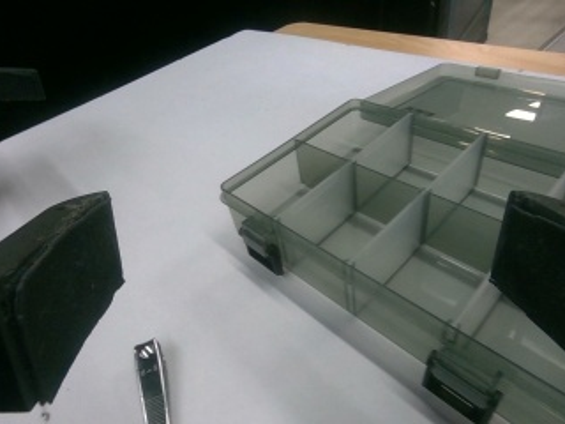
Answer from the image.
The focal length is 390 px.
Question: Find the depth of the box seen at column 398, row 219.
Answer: 7.3 inches

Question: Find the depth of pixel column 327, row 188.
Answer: 8.6 inches

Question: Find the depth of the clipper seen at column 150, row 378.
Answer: 7.1 inches

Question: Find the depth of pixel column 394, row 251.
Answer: 7.8 inches

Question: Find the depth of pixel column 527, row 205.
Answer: 2.8 inches

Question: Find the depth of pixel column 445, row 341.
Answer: 5.5 inches

